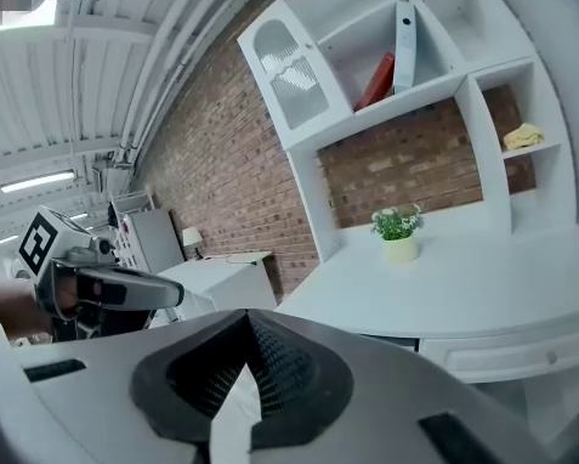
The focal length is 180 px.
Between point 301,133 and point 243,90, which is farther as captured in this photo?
point 243,90

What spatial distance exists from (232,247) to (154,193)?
194.3 centimetres

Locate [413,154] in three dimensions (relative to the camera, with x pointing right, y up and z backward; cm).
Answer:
(57.0, 33.1, -73.9)

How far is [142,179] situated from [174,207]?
4.651ft

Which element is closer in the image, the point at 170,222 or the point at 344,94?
the point at 344,94

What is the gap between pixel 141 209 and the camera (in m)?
2.477

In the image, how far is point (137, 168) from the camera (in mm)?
2638

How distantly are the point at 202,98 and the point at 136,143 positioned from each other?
4.835 feet

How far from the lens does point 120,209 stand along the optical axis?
204.5 cm

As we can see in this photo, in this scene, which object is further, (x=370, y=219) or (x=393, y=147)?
(x=370, y=219)

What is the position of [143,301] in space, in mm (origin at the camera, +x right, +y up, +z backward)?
(-132, -69, -132)

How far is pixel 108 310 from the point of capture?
0.129 meters

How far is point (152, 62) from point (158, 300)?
1869 mm

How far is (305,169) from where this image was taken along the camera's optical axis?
2.656 ft

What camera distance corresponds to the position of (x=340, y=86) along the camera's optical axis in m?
0.528

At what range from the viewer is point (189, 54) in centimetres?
98.5

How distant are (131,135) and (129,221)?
1225 millimetres

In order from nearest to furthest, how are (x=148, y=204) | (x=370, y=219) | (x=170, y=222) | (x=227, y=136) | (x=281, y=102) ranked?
(x=281, y=102), (x=370, y=219), (x=227, y=136), (x=170, y=222), (x=148, y=204)

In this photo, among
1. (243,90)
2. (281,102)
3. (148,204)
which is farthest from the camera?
(148,204)

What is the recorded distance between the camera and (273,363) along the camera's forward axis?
0.250ft

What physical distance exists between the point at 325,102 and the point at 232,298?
3.567 feet

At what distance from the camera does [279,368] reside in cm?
7.2

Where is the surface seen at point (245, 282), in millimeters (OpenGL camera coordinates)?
(-272, -327, -1132)
